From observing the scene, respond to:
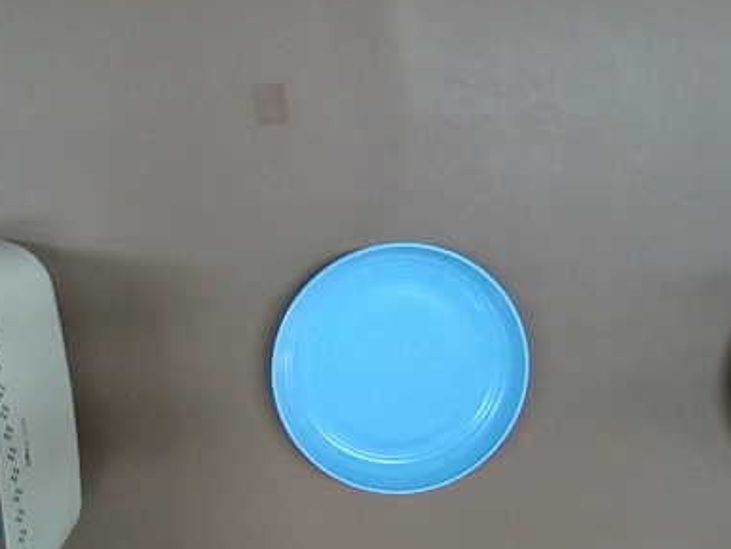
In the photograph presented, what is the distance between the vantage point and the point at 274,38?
21.66 inches

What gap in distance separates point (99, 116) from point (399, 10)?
23.8 centimetres

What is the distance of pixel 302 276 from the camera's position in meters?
0.574

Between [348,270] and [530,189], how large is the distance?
15.6 centimetres

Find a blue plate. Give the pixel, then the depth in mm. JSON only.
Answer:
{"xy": [399, 369], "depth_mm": 583}

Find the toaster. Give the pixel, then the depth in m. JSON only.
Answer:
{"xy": [14, 411], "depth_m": 0.425}

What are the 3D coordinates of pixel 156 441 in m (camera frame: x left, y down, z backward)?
(0.168, 0.135, -0.575)

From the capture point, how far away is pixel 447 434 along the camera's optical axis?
0.592 m

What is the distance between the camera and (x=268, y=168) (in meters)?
0.561

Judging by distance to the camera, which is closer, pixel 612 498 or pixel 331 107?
pixel 331 107

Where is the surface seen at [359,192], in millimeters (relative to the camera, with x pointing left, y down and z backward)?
(6, -62, -571)

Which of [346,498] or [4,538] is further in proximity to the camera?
[346,498]

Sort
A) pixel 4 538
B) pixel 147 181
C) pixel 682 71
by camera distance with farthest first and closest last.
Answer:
pixel 682 71, pixel 147 181, pixel 4 538

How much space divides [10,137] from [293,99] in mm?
215

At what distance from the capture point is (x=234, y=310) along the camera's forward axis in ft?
1.871

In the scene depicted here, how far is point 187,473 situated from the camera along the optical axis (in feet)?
1.905

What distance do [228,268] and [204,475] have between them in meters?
0.170

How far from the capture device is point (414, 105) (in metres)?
0.569

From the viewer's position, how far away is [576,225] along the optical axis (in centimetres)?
59.5
